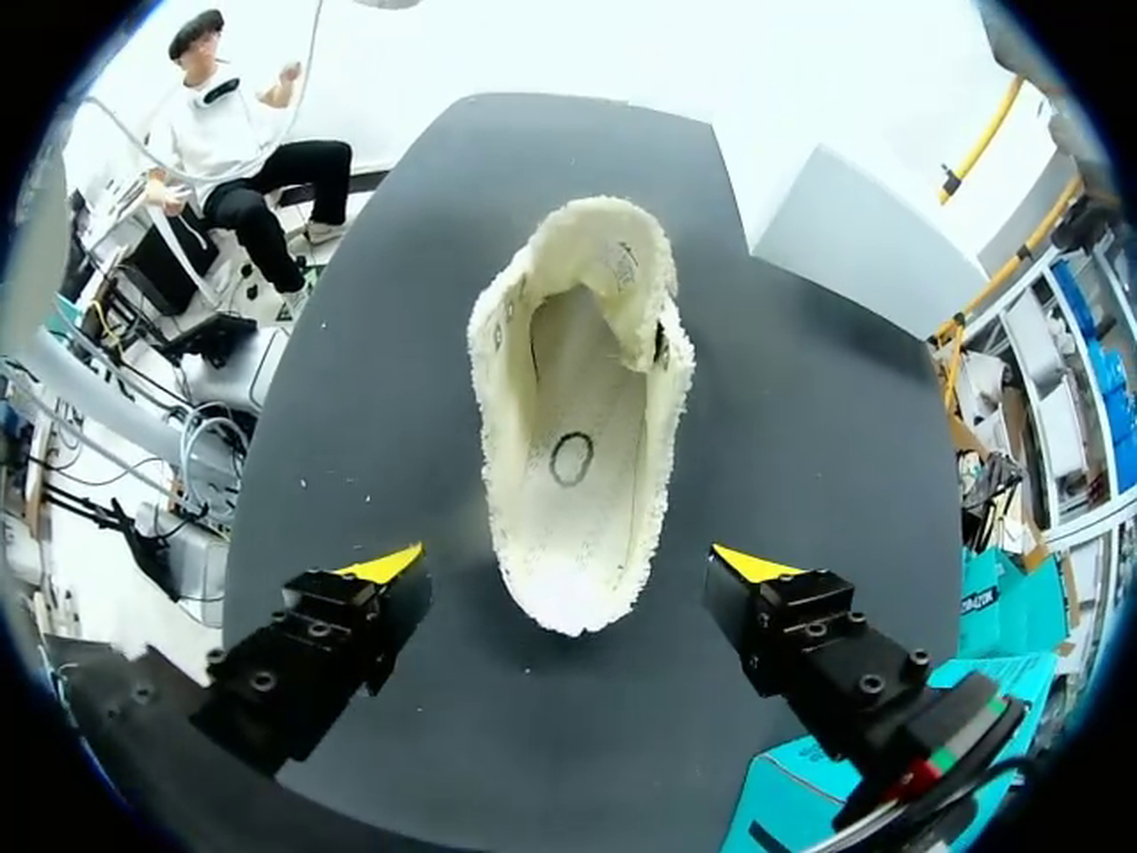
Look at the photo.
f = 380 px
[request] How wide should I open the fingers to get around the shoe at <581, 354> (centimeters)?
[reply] 7.8 cm
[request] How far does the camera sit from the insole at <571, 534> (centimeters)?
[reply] 19.2 cm
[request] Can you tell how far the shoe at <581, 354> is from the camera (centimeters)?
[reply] 23.5 cm
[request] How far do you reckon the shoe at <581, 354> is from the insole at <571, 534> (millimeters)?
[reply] 111 mm
